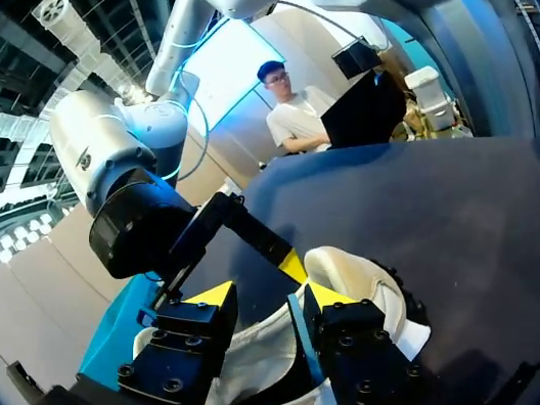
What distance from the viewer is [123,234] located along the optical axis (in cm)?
10.1

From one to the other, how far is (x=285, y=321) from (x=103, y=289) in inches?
100.03

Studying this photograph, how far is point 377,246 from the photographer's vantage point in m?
0.238

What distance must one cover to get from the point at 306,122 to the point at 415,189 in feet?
3.856

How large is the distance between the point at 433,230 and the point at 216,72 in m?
1.867

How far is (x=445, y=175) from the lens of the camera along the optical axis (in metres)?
0.220

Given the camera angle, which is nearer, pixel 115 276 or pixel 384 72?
pixel 115 276

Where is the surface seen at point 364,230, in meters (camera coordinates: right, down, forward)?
(0.130, 0.039, 0.277)

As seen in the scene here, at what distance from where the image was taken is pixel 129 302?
386 millimetres

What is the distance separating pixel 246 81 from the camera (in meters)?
1.564

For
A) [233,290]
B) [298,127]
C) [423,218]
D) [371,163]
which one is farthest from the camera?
[298,127]

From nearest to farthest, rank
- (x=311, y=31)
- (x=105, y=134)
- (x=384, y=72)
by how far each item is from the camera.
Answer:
(x=105, y=134) < (x=384, y=72) < (x=311, y=31)

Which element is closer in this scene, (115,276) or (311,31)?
(115,276)

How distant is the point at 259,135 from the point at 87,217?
2.239 metres

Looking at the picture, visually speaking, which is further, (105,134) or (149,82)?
(149,82)

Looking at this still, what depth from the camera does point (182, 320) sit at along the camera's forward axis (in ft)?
0.230

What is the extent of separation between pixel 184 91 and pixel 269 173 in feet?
1.586

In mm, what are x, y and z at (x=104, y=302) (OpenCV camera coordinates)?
(-1763, 1066, 1621)

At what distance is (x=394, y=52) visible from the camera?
1.739 m

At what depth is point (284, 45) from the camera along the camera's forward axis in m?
1.930

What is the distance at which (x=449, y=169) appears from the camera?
0.718ft

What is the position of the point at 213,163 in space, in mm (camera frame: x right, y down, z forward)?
(-607, -420, 2232)

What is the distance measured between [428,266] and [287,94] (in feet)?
4.559
